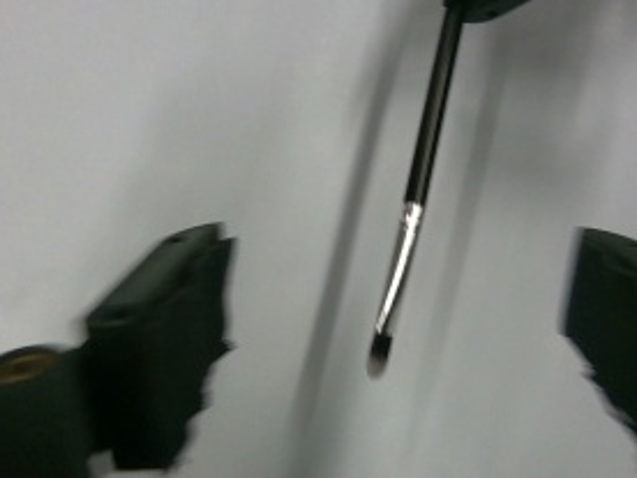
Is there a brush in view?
Yep.
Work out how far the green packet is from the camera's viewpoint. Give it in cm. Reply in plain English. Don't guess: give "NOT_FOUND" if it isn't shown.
NOT_FOUND
